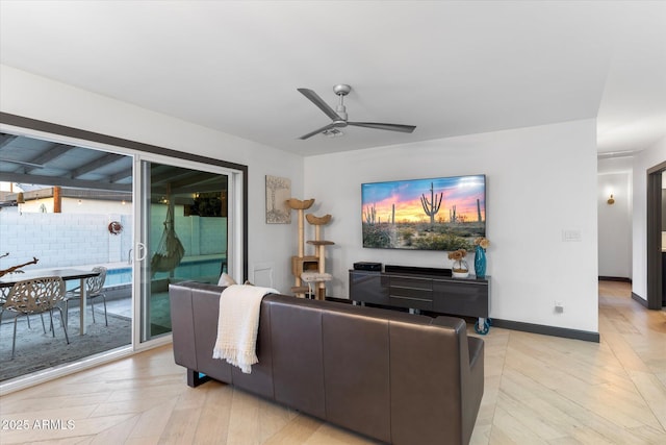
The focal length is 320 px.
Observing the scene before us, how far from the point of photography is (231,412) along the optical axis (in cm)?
216

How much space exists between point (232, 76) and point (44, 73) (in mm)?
1439

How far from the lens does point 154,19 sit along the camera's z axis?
1.82m

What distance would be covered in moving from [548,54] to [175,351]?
344 cm

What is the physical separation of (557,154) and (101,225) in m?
7.20

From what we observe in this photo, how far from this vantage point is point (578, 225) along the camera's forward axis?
3514 mm

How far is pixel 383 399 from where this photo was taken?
1.59 meters

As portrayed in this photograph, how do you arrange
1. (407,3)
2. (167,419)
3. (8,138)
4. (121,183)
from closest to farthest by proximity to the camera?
(407,3)
(167,419)
(8,138)
(121,183)

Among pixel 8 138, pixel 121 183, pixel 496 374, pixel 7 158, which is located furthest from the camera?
pixel 121 183

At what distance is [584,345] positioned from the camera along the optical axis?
332 centimetres

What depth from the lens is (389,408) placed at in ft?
5.18

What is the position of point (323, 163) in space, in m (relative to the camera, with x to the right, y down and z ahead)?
(-0.16, -0.95, 5.20)

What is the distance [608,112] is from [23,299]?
6.12 metres

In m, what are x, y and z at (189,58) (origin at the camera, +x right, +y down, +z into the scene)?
(-1.00, -1.14, 2.25)

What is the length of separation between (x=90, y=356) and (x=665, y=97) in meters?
5.86

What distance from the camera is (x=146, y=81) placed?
2615 mm

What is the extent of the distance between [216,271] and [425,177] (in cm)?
298

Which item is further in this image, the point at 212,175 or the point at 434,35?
the point at 212,175

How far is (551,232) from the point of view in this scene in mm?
3650

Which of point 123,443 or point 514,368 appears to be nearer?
point 123,443

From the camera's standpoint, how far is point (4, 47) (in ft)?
6.98

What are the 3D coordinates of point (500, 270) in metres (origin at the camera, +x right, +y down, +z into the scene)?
(2.02, 0.58, 3.91)

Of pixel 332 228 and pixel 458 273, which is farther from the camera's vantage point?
pixel 332 228
